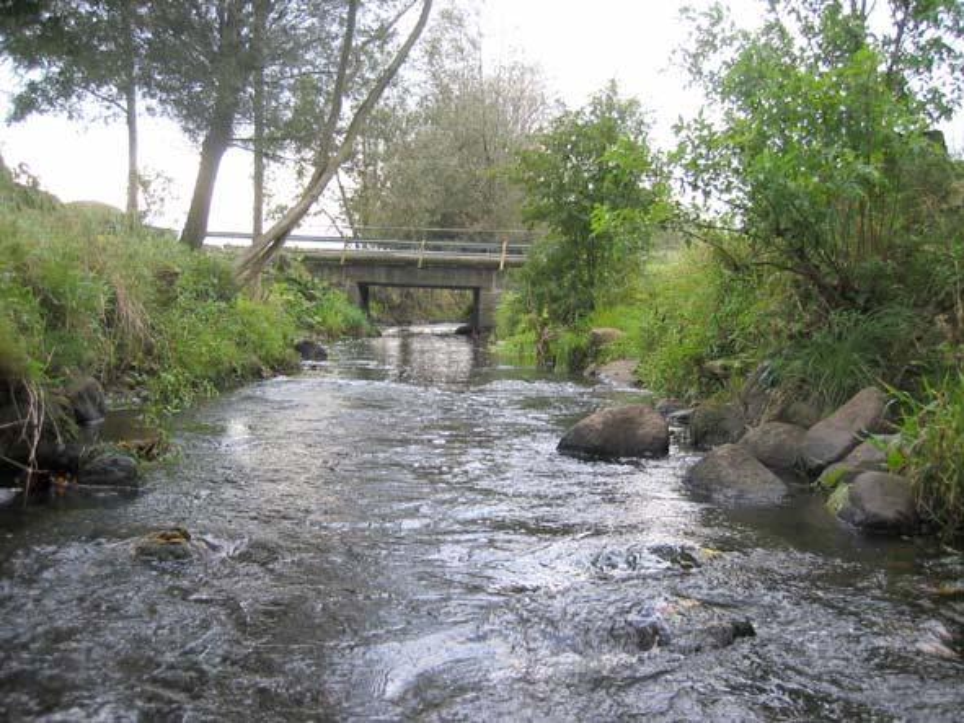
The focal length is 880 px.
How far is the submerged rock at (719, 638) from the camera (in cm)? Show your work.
Edge pixels: (671, 646), (755, 627)
Actual span ~ 38.1 cm
Apparent span = sqrt((755 - 671)**2 + (646 - 627)**2) = 86 px
Depth = focal length * actual span / apparent span = 880 * 38.1 / 86 = 389.9 cm
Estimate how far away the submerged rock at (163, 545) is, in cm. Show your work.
Edge pixels: (134, 547), (192, 542)
Actual span ~ 32.5 cm
Apparent span = sqrt((192 - 134)**2 + (547 - 542)**2) = 58 px
Depth = focal length * actual span / apparent span = 880 * 32.5 / 58 = 493.1 cm
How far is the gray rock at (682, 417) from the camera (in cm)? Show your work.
Edge pixels: (667, 417), (692, 415)
Actual span ~ 30.0 cm
Apparent span = sqrt((692 - 667)**2 + (417 - 415)**2) = 25 px
Depth = focal length * actual span / apparent span = 880 * 30.0 / 25 = 1056.0 cm
